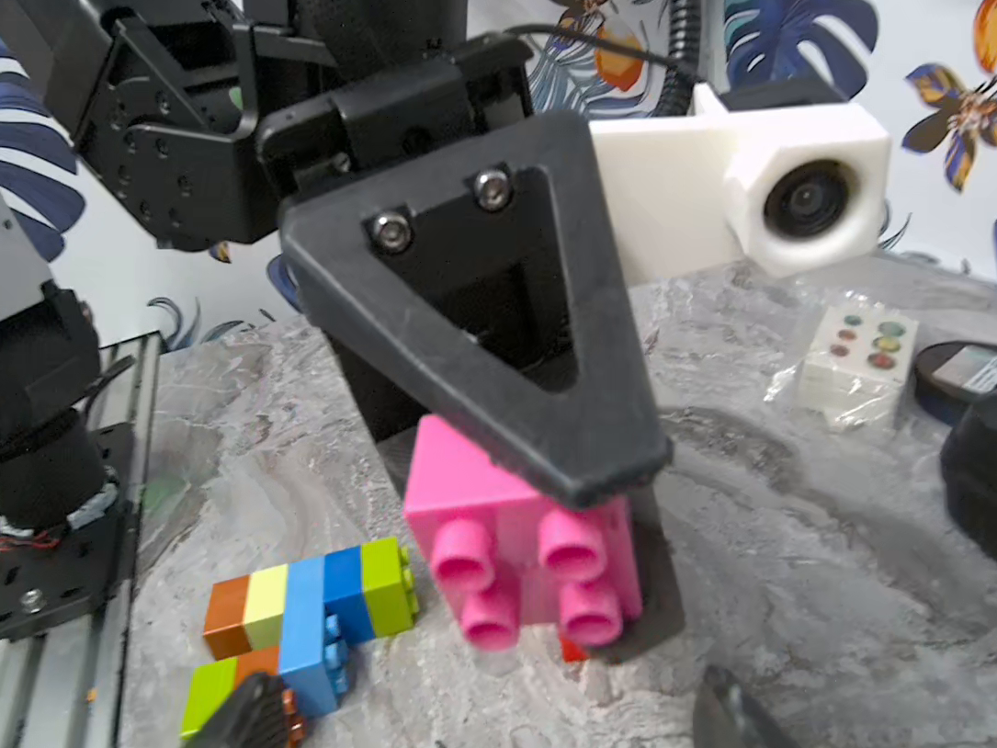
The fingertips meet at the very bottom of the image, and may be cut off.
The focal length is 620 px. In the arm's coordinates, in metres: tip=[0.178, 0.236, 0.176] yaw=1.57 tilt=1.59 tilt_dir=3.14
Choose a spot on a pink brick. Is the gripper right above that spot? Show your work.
Pink brick: at (526, 560)
Spot straight below the gripper: (493, 707)
Error right in the image ≈ 0.008 m
Error up in the image ≈ 0.006 m
Image right, in the arm's axes = (cos(yaw), sin(yaw)) = (cos(1.57), sin(1.57)) = (0.001, 1.000)
Image up, in the arm's axes = (-sin(yaw), cos(yaw)) = (-1.000, 0.001)
Move = error right × image right + error up × image up = 0.008 × (0.001, 1.000) + 0.006 × (-1.000, 0.001) = (-0.006, 0.008) m
New position = tip + move = (0.178, 0.236) + (-0.006, 0.008) = (0.172, 0.244) m
Distance to move = √((-0.006)² + 0.008²) = 0.010 m
Lined up (within 0.02 m)? 0.010 < 0.02, so yes
